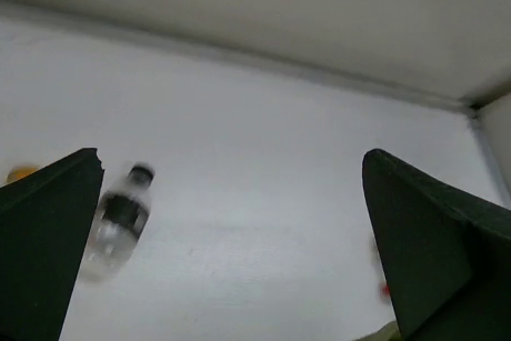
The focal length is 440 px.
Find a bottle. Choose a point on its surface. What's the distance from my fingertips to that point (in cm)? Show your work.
Where the fingertips would meet: pixel (230, 156), depth ≈ 14.9 cm
Bottle: pixel (122, 213), depth ≈ 51.1 cm
Forward = object depth - fingertip depth = 51.1 - 14.9 = 36.2 cm
Right of the fingertips ≈ -14.1 cm
Down from the fingertips ≈ 10.7 cm
Total distance = √(forward² + right² + down²) = √(36.2² + (-14.1)² + 10.7²) = 40.3 cm
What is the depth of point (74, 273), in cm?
12.8
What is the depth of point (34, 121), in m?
0.587
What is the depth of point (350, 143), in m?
0.795
